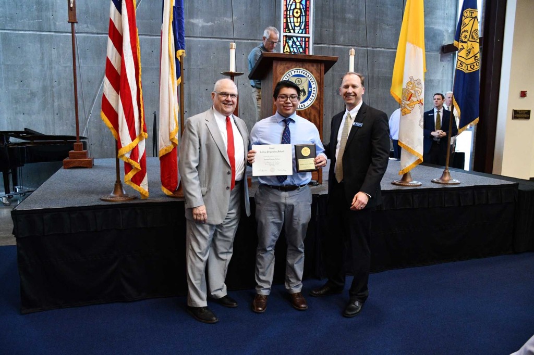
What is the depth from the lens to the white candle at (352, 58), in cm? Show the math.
Edges: (352, 47), (351, 72)
Actual span across the line of sight ≈ 21.4 cm
Span in the image = √((352 − 351)² + (72 − 47)²) = 25 px
Focal length ≈ 380 px
Depth = focal length × actual span / span in the image = 380 × 21.4 / 25 = 325.3 cm
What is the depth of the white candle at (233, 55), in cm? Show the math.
Edges: (232, 42), (232, 72)
Actual span across the line of sight ≈ 24.2 cm
Span in the image = 72 − 42 = 30 px
Depth = focal length × actual span / span in the image = 380 × 24.2 / 30 = 306.5 cm
